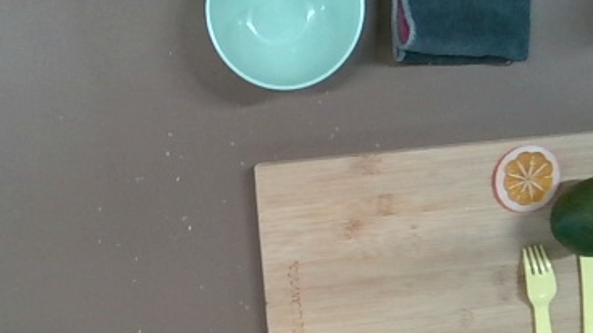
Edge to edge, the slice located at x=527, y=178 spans 2.3 inches.
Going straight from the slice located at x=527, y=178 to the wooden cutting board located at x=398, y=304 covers 6.1 inches.
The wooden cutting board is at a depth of 22.0 inches.
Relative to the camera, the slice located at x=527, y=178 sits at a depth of 21.1 inches.
